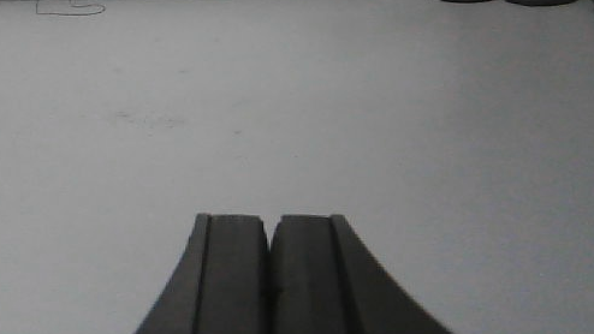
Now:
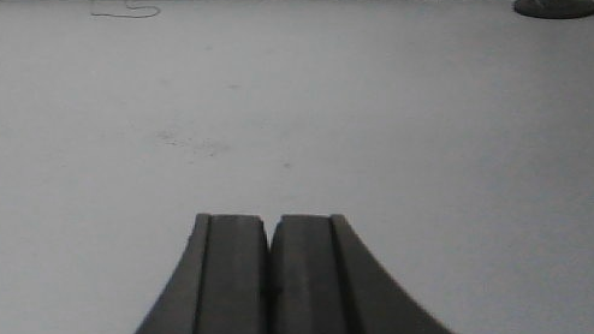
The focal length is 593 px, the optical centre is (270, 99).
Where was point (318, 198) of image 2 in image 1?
[267, 156]
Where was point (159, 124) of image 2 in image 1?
[117, 105]
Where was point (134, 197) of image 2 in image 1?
[100, 166]
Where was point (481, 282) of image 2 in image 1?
[406, 208]
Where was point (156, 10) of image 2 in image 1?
[103, 7]
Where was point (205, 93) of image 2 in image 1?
[157, 77]
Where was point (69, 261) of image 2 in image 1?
[46, 220]
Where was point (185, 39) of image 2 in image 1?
[134, 32]
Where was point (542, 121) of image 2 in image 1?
[457, 86]
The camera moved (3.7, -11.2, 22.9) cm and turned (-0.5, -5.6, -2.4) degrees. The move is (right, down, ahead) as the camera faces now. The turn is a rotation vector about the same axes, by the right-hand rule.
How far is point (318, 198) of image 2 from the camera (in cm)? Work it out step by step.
Match in image 1: (267, 156)
Lens distortion: small
With the camera's turn undone = (267, 156) rotated by (0.5, 5.6, 2.4) degrees = (323, 152)
Parallax in y = 152 - 198 = -46 px
Pixels from centre = 152 - 99 = 53 px
Depth = (focal length * move down - pixels from centre * move ahead) / parallax = (593 * (-11.2) - 53 * 22.9) / (-46) = (-6641.6 - 1213.7) / (-46) = -7855.3 / (-46) = 170.8 cm
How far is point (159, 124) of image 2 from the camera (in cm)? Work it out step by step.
Match in image 1: (117, 105)
Lens distortion: small
With the camera's turn undone = (117, 105) rotated by (0.5, 5.6, 2.4) degrees = (177, 95)
Parallax in y = 95 - 124 = -29 px
Pixels from centre = 95 - 99 = -4 px
Depth = (focal length * move down - pixels from centre * move ahead) / parallax = (593 * (-11.2) - (-4) * 22.9) / (-29) = (-6641.6 - (-91.6)) / (-29) = -6550 / (-29) = 225.9 cm
